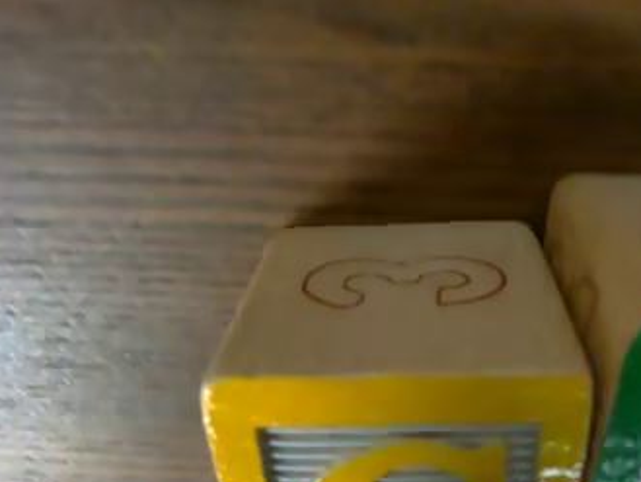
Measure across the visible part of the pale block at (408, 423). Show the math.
Real size ≈ 2.8 cm
Edge pixels: (207, 423), (587, 423)
Apparent size = 587 - 207 = 380 px
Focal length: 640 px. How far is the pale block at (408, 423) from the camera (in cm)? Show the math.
Depth = focal length × real size / apparent size = 640 × 2.8 / 380 = 4.7 cm
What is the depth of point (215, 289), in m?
0.08
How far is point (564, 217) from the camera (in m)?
0.06
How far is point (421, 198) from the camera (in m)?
0.07
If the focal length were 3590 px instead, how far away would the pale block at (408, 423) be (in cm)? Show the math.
Depth = focal length × real size / apparent size = 3590 × 2.8 / 380 = 26.5 cm
